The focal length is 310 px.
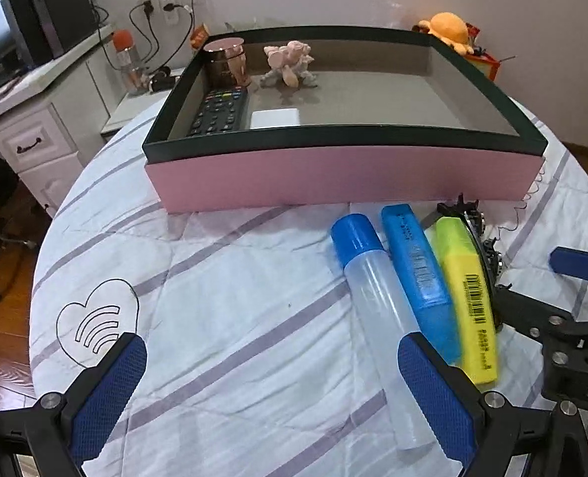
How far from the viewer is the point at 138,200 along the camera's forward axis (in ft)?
0.685

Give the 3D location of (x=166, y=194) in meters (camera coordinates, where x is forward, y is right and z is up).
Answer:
(0.189, -0.084, 0.030)

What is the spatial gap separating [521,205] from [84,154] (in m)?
0.992

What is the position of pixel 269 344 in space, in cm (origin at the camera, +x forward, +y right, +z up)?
(14.6, -1.2, -5.3)

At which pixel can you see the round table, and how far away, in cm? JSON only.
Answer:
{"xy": [227, 318], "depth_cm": 15.5}

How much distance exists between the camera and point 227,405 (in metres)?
0.127

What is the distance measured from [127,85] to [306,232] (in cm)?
108.0

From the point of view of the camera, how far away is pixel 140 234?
189 mm

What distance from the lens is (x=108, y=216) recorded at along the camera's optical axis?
20.1cm

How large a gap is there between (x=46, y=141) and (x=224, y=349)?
0.888 m

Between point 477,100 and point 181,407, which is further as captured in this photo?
point 477,100

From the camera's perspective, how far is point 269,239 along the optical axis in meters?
0.186

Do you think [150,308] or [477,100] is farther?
[477,100]

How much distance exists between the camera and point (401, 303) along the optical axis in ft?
0.460

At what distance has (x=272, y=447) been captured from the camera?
0.375 feet

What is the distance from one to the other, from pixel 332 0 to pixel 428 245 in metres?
1.112

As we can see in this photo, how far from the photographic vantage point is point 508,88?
3.669ft

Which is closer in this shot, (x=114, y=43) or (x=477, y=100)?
(x=477, y=100)
